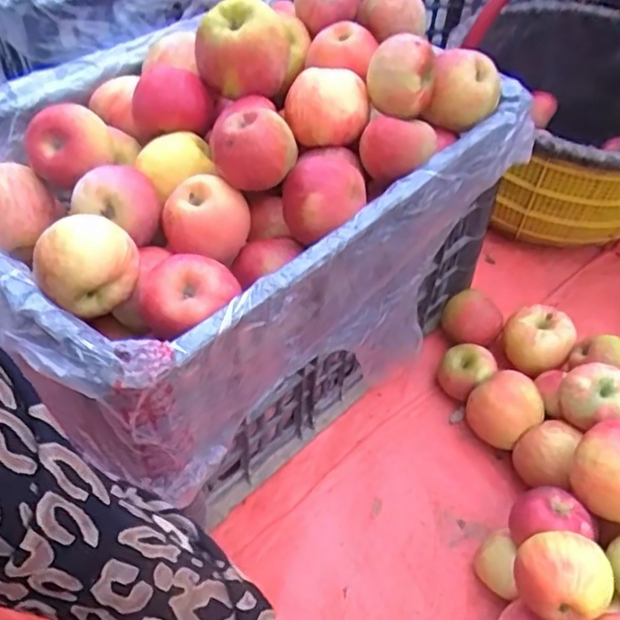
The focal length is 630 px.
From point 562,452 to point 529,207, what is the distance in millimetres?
356

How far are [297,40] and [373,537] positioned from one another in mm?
514

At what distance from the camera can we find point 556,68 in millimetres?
1073

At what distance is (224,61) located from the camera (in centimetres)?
58.3

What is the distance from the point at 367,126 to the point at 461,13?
30.12 inches

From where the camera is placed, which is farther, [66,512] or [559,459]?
[559,459]

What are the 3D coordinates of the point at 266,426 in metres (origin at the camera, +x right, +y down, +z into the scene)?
(-0.044, 0.117, 0.633)

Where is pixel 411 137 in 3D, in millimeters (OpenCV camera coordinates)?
(89, -150, 558)

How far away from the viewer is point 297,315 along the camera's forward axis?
0.515 m

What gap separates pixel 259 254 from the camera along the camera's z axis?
1.762ft

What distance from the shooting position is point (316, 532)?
64.1cm

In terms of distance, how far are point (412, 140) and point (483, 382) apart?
0.282 meters

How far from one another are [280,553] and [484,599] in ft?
0.661

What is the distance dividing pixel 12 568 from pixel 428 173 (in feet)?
1.416

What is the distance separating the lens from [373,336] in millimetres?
639

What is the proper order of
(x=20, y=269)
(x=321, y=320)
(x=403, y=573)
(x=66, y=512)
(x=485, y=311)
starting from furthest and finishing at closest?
(x=485, y=311) > (x=403, y=573) > (x=321, y=320) > (x=20, y=269) > (x=66, y=512)

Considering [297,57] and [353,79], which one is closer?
[353,79]

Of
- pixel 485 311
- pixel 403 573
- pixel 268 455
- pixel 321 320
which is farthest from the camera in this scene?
pixel 485 311

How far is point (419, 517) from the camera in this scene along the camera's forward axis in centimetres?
65.3

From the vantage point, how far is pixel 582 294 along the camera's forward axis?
839mm

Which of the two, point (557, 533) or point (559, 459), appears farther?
point (559, 459)

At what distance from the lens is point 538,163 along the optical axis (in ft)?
2.579

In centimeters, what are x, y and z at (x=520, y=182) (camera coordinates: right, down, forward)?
(27.0, -16.3, 82.3)
